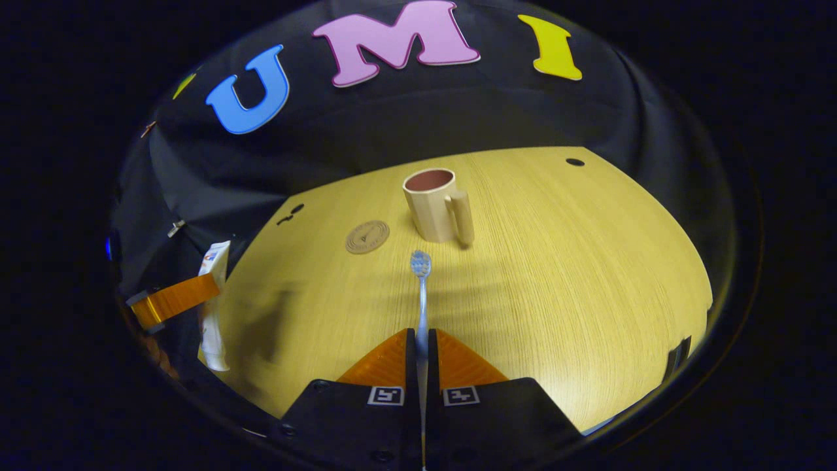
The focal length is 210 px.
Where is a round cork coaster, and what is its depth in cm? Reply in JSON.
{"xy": [367, 236], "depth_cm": 38.7}
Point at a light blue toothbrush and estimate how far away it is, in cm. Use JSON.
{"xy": [422, 271], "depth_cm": 16.4}
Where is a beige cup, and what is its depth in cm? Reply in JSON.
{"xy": [435, 206], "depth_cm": 27.8}
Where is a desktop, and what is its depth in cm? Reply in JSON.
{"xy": [556, 261], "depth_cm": 23.2}
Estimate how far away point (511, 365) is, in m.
0.159
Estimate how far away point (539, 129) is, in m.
0.442
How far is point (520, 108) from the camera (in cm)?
39.6
